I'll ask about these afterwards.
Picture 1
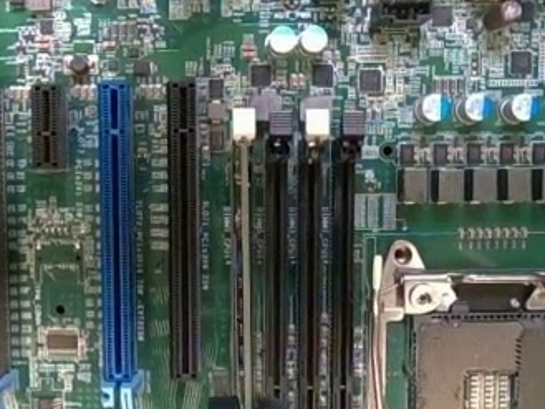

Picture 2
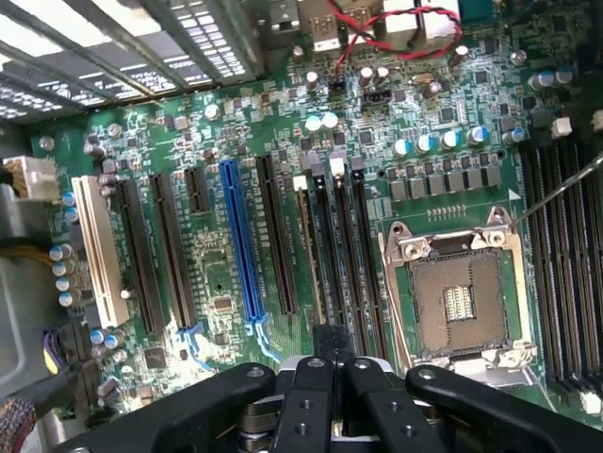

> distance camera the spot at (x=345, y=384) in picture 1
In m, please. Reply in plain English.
Along the camera's viewing axis, the spot at (x=345, y=384) in picture 1 is 0.203 m out.
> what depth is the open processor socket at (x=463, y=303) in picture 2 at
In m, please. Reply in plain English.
Relative to the camera, the open processor socket at (x=463, y=303) in picture 2 sits at a depth of 0.209 m.
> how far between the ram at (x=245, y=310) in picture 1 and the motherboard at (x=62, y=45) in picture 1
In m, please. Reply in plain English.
Taking depth into account, the ram at (x=245, y=310) in picture 1 and the motherboard at (x=62, y=45) in picture 1 are 0.099 m apart.
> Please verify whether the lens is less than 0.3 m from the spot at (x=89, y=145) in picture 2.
Yes
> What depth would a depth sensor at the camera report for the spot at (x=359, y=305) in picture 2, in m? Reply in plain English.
The z-distance from the camera to the spot at (x=359, y=305) in picture 2 is 0.209 m.
